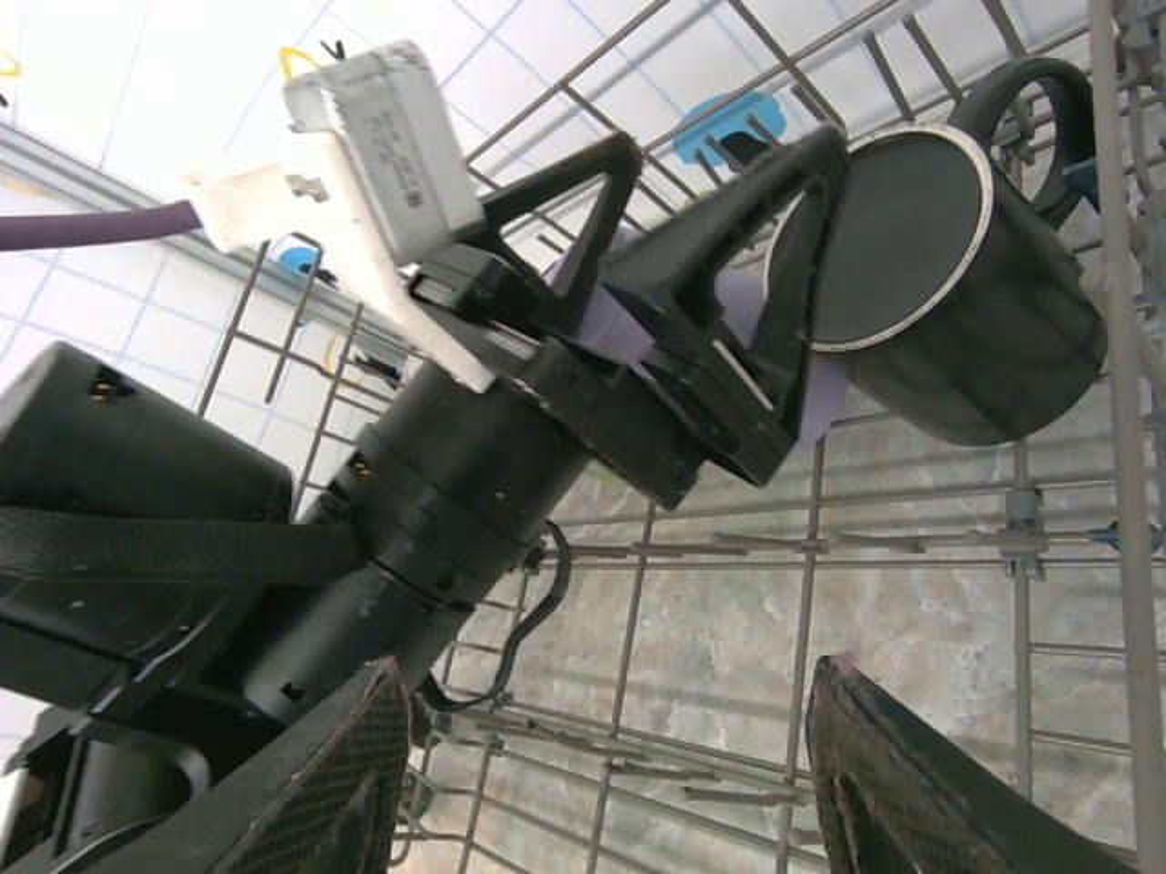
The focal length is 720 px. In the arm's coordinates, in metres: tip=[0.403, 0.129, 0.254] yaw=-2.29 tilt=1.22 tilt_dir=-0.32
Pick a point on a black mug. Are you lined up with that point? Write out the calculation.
Black mug: at (957, 317)
Where the gripper would land, going straight down: (1148, 828)
Gap right in the image: about 0.031 m (as if seen from straight overhead; perspective puts the point's pixel left of the landing spot)
Gap up in the image: about 0.121 m
Image right, in the arm's axes = (cos(yaw), sin(yaw)) = (cos(-2.29), sin(-2.29)) = (-0.659, -0.752)
Image up, in the arm's axes = (-sin(yaw), cos(yaw)) = (0.752, -0.659)
Move = gap right * image right + gap up * image up = 0.031 * (-0.659, -0.752) + 0.121 * (0.752, -0.659) = (0.071, -0.103) m
Target = tip + move = (0.403, 0.129) + (0.071, -0.103) = (0.474, 0.026) m
Length of the move = sqrt(0.071^2 + (-0.103)^2) = 0.125 m
Lined up (within 0.02 m)? 0.125 >= 0.02, so no
